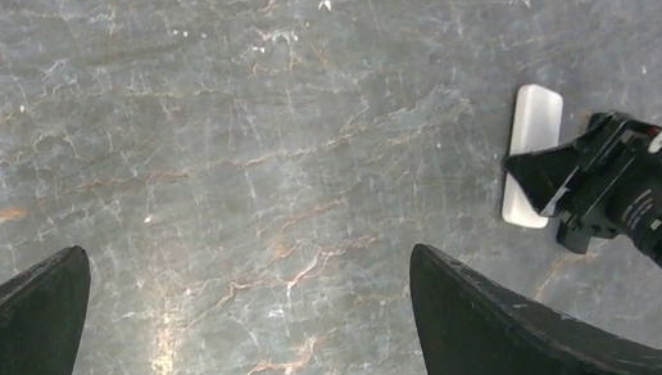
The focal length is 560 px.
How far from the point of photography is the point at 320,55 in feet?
1.45

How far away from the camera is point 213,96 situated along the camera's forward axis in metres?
0.39

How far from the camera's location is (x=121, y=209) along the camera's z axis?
1.163ft

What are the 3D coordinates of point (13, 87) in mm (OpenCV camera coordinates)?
(-195, -61, 317)

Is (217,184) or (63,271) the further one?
(217,184)

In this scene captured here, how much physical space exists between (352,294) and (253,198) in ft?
0.39

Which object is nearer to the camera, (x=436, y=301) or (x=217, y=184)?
(x=436, y=301)

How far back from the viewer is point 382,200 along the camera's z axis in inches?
18.77

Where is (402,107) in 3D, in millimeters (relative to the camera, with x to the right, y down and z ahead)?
(59, -69, 488)

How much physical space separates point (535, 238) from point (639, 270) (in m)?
0.18

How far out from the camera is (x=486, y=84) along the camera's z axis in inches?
21.44

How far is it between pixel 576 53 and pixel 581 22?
0.04m

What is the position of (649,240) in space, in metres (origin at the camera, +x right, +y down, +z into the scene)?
(0.228, 0.039, 0.433)

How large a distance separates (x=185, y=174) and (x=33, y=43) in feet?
0.42

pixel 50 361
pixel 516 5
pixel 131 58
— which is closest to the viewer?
pixel 50 361

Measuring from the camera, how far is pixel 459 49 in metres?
0.53

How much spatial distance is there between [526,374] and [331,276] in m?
0.36

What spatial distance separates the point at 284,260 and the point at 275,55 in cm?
15.5

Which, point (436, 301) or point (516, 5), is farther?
point (516, 5)

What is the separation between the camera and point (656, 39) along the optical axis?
701 mm

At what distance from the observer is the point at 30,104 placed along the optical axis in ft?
1.06

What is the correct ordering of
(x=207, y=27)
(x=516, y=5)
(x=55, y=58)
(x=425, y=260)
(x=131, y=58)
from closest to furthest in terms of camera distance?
(x=425, y=260)
(x=55, y=58)
(x=131, y=58)
(x=207, y=27)
(x=516, y=5)

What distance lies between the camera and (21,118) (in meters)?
0.32
